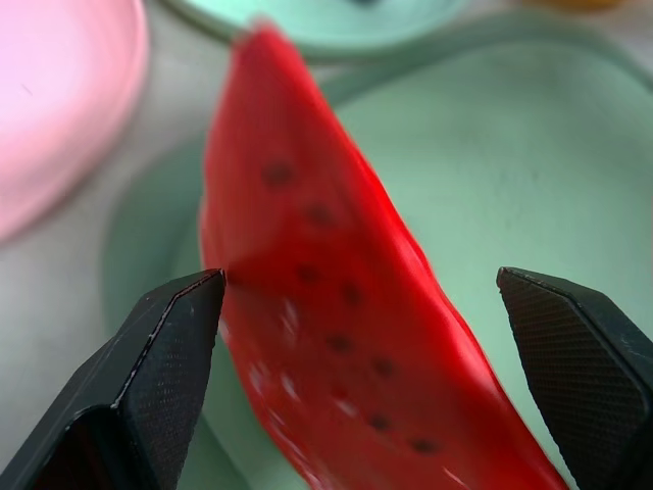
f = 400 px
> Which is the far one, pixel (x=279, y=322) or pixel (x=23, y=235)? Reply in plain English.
I think pixel (x=23, y=235).
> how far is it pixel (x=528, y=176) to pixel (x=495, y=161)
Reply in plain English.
My estimate is 0.018 m.
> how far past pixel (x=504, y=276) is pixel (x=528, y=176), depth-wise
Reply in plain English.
About 0.097 m.
